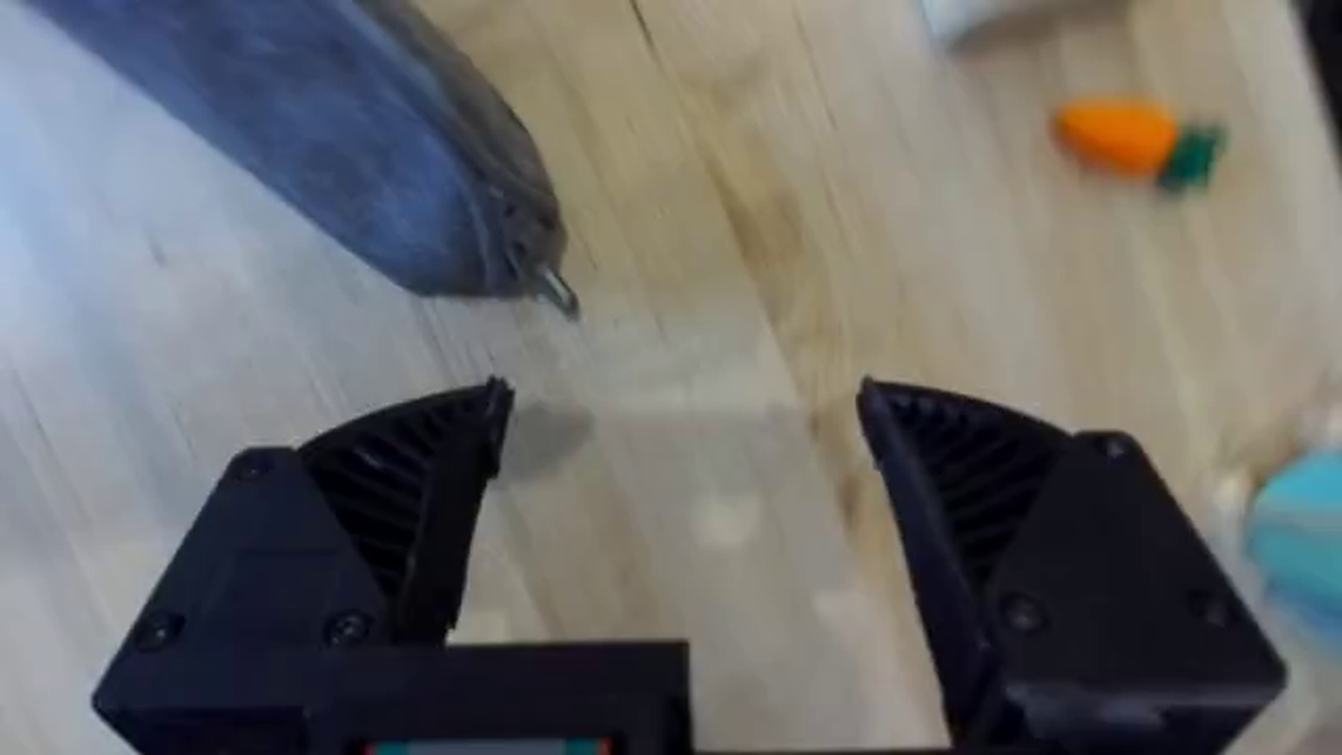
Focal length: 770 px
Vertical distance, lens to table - 32.6 centimeters
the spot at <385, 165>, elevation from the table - 6.7 centimeters
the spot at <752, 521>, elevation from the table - 0.0 centimeters
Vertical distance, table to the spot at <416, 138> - 7.8 centimeters
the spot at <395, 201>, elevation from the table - 6.0 centimeters
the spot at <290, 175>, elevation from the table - 4.4 centimeters
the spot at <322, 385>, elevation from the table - 0.0 centimeters
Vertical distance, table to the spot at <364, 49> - 8.7 centimeters
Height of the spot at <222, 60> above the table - 6.4 centimeters
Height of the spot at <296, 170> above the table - 4.8 centimeters
